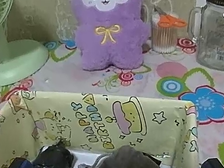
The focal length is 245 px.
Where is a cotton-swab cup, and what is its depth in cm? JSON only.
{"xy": [166, 34], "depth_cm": 46.8}
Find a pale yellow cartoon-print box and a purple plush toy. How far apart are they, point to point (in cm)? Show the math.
Pale yellow cartoon-print box: pixel (189, 142), depth ≈ 19.2 cm
Purple plush toy: pixel (108, 23), depth ≈ 41.7 cm
Difference across the image ≈ 18.1 cm
Depth difference = 41.7 - 19.2 = 22.5 cm
Distance = √(difference across the image² + depth difference²) = √(18.1² + 22.5²) = 28.9 cm
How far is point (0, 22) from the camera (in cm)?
36.9
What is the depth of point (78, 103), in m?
0.250
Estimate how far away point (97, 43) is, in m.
0.428
